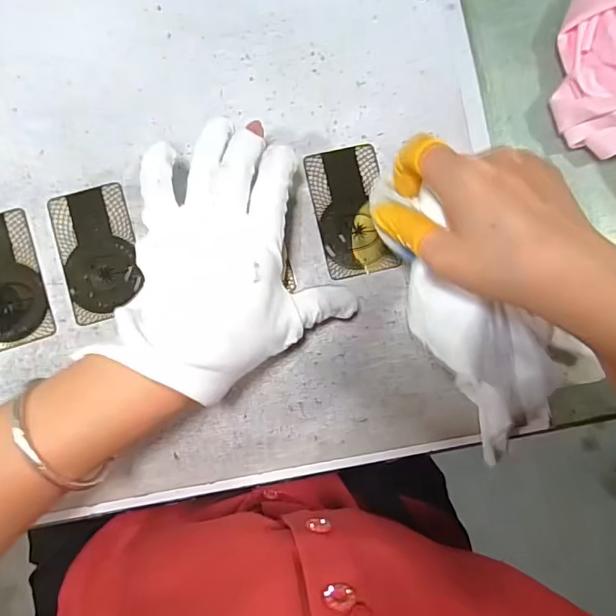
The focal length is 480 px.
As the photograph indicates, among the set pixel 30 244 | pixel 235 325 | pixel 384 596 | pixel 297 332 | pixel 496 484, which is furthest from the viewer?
pixel 496 484

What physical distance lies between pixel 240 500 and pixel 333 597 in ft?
0.63

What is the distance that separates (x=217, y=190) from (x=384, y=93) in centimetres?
15.0

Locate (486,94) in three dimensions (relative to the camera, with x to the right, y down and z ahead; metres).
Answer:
(0.127, -0.152, 0.336)

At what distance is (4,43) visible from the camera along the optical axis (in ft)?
1.04

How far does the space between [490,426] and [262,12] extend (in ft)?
1.04

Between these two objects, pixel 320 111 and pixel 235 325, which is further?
pixel 320 111

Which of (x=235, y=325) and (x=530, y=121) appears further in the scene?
(x=530, y=121)

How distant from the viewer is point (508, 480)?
961 mm

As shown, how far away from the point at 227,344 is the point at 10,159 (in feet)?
0.69

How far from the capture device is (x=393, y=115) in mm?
328

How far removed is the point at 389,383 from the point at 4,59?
1.101 feet

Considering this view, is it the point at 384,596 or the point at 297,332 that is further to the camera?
the point at 297,332

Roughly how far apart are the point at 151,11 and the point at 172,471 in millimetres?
309

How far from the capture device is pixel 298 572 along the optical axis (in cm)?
20.0

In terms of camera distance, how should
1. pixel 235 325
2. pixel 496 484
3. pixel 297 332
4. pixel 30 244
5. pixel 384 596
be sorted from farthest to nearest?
1. pixel 496 484
2. pixel 30 244
3. pixel 297 332
4. pixel 235 325
5. pixel 384 596

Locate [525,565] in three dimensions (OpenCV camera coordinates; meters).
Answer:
(0.418, 0.494, 0.927)

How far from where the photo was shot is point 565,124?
323 millimetres

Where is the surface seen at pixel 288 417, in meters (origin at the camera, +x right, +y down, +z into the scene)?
(-0.012, 0.069, 0.304)

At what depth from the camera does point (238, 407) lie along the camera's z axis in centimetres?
30.3

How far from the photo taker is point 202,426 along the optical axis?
301mm

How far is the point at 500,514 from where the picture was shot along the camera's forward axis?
0.96 m

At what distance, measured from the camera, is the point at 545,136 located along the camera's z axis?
33.4 cm
